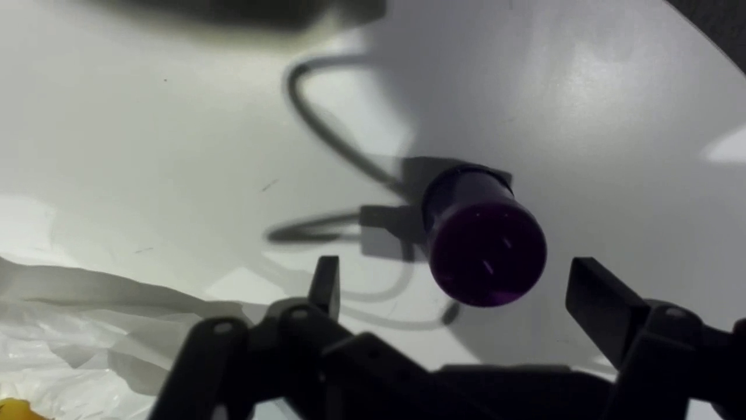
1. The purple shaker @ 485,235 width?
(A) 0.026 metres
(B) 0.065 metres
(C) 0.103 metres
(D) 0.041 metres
D
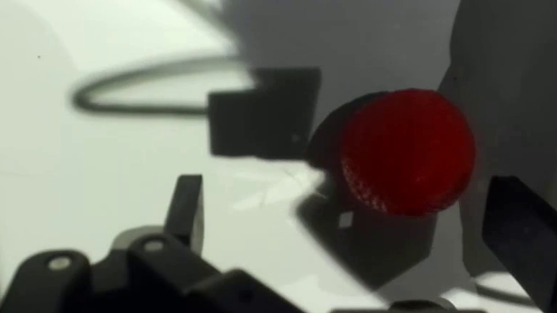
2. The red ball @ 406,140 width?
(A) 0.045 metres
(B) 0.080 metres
A
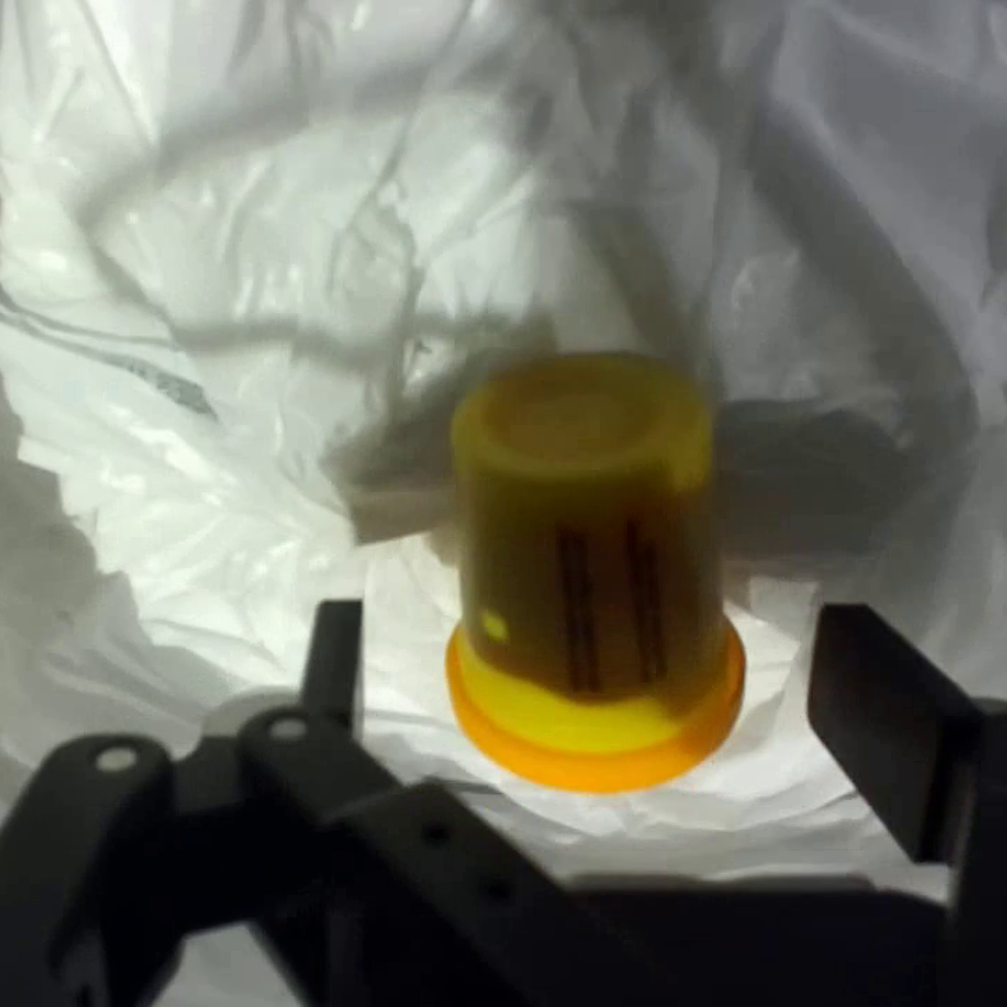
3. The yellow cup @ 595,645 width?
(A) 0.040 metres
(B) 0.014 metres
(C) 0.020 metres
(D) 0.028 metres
A
